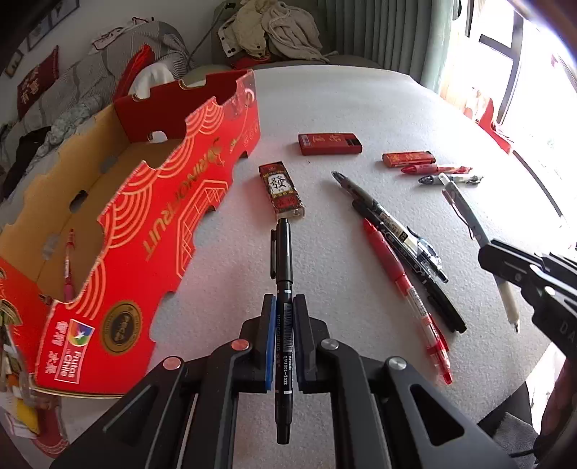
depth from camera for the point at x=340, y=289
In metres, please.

0.144 m

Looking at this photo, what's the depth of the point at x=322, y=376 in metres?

0.069 m

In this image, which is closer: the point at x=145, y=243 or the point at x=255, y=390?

the point at x=255, y=390

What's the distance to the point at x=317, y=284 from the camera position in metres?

0.147 m

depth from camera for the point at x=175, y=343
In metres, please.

0.128 m

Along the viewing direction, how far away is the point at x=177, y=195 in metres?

0.124 m

